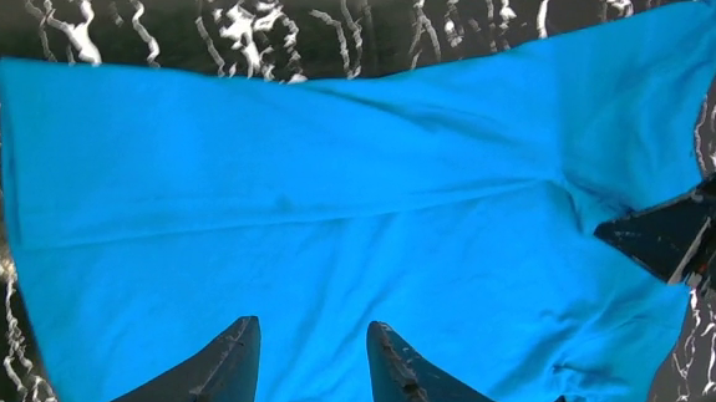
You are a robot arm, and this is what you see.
Looking down the gripper's axis, the fingertips are behind the blue cloth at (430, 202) by 8.2 inches.
